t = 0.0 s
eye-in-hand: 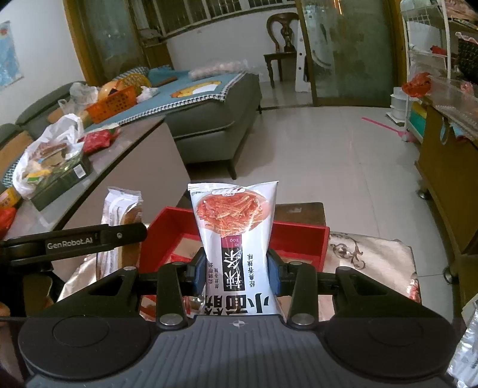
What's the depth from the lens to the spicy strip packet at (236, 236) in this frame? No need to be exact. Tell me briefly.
Roughly 13 centimeters.
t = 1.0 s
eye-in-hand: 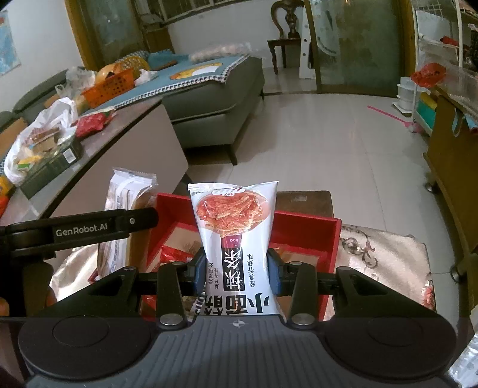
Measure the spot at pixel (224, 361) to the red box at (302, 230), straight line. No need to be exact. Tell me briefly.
approx 24 centimeters
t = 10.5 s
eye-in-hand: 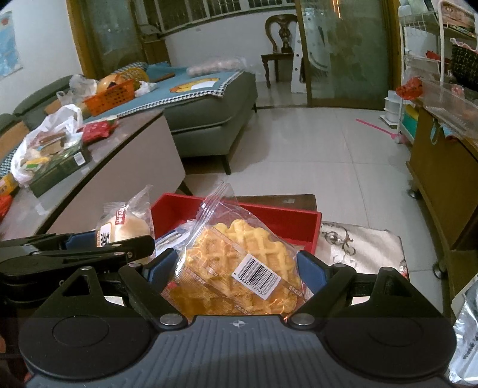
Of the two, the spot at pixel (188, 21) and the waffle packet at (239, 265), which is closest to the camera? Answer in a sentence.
Pretty sure it's the waffle packet at (239, 265).
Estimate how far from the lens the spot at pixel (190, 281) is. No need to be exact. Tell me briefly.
11 centimeters, roughly.
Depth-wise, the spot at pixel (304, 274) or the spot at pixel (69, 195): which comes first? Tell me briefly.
Going with the spot at pixel (304, 274).
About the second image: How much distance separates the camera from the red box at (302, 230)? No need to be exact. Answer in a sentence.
The red box at (302, 230) sits about 27 centimeters away.
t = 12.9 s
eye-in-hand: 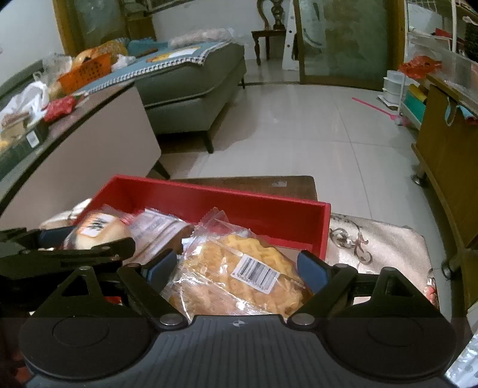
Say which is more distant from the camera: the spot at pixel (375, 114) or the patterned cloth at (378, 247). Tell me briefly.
Farther: the spot at pixel (375, 114)
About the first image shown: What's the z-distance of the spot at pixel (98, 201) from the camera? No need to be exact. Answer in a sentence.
Its depth is about 46 centimeters.
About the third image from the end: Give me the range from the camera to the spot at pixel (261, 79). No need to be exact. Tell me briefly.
Depth: 129 centimeters.
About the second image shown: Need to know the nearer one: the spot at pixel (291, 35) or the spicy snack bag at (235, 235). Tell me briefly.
Closer: the spicy snack bag at (235, 235)
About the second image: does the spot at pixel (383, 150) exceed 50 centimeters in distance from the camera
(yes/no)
Yes
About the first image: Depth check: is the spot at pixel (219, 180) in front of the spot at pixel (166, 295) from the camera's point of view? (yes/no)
No
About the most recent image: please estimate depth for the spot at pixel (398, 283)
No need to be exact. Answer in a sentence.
That's 7 centimeters.
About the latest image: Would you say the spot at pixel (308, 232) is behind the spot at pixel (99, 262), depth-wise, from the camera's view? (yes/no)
Yes
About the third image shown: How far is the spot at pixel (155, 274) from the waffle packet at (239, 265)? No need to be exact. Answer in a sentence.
They're about 5 centimeters apart.
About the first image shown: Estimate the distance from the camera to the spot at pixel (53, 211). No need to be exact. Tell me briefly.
Maybe 38 centimeters.
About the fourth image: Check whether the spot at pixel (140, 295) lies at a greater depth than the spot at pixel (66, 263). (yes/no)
No
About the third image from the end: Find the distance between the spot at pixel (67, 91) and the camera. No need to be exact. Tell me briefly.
80 centimeters.
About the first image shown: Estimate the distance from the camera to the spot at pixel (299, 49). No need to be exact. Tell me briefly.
Around 164 centimeters.
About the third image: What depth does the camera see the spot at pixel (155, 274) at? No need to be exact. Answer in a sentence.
It's roughly 10 centimeters from the lens.
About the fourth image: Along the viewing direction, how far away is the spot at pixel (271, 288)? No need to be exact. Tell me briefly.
Approximately 12 centimeters.
